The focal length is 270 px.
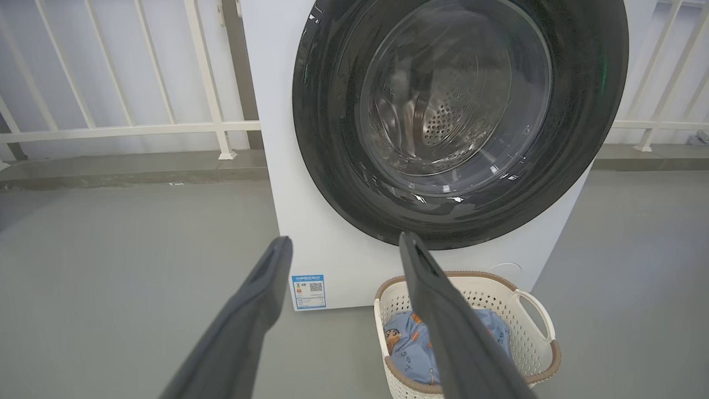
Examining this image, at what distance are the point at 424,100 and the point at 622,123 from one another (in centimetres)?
154.0

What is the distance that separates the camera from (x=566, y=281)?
27.48 inches

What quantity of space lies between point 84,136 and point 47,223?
16.56 inches

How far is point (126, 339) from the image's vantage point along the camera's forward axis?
55.7 centimetres

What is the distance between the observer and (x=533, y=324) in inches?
18.46

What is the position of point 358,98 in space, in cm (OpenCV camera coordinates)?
(0.9, -13.9, 40.0)

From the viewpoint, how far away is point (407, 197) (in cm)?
46.7

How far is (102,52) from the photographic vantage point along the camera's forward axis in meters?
1.005

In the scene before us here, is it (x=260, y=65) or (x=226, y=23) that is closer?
(x=260, y=65)

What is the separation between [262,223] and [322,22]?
732 millimetres

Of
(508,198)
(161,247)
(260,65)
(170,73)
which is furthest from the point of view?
(170,73)

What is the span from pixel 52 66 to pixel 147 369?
123.3cm

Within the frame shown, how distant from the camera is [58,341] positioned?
54.8 centimetres

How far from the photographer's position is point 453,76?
429 millimetres

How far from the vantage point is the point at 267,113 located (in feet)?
1.275

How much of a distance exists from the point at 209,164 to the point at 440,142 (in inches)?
42.32

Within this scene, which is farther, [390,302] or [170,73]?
[170,73]

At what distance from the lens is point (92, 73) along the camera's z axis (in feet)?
3.394

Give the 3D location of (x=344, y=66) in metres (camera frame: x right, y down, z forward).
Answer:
(-0.011, -0.170, 0.364)

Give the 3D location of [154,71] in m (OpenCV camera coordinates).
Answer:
(-0.786, -0.488, 1.062)

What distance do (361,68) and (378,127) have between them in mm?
98

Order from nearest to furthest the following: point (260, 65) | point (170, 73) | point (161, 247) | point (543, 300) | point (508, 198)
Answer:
1. point (260, 65)
2. point (508, 198)
3. point (543, 300)
4. point (161, 247)
5. point (170, 73)

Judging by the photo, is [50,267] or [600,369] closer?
[600,369]
